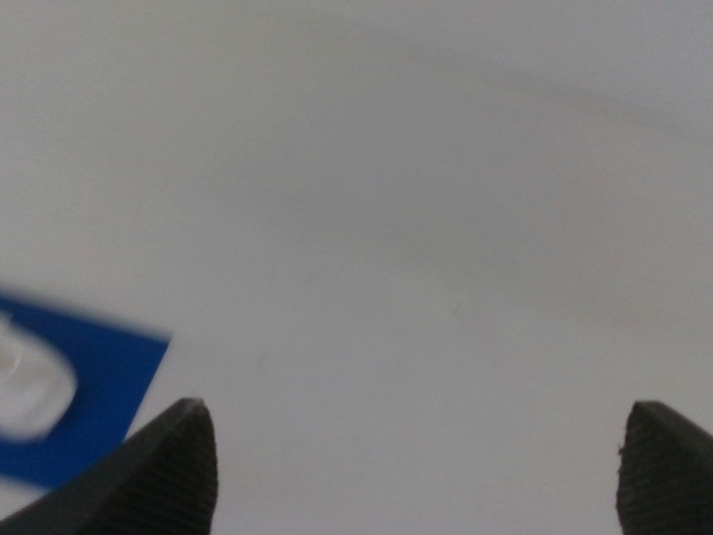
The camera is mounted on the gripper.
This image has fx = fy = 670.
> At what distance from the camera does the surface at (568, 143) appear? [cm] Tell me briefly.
About 54.8 cm.
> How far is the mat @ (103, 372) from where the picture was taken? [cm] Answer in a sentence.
That's 41.6 cm.
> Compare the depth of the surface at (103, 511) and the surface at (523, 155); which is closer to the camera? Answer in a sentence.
I'd say the surface at (103, 511).
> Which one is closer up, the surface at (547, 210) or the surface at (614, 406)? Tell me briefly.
Closer: the surface at (614, 406)
